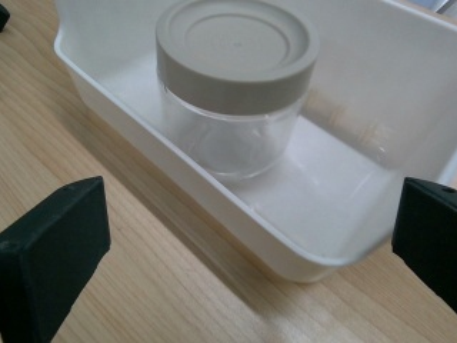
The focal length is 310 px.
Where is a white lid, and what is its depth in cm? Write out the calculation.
Position in the image: (239, 46)
Endpoints: (157, 57), (316, 57)
Apparent span = 316 - 157 = 159 px
Real span ≈ 7.1 cm
Distance from the camera = focal length · real span / apparent span = 310 · 7.1 / 159 = 13.8 cm
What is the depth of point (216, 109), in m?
0.137
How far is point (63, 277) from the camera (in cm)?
6.8
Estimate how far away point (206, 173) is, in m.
0.144
